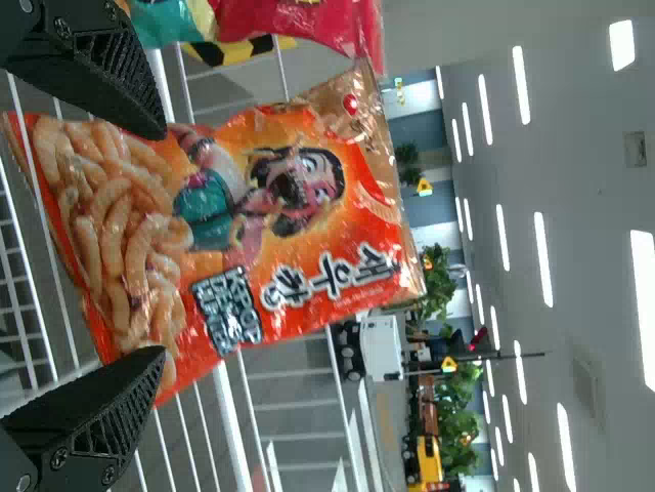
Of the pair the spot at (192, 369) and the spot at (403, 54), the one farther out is the spot at (403, 54).
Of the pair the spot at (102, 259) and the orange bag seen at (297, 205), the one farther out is the orange bag seen at (297, 205).
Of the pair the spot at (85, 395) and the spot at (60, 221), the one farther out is the spot at (60, 221).
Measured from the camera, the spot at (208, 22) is 8.9 inches away.
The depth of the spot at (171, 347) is 8.4 inches.
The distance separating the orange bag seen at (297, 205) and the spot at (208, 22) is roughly 4.6 inches.
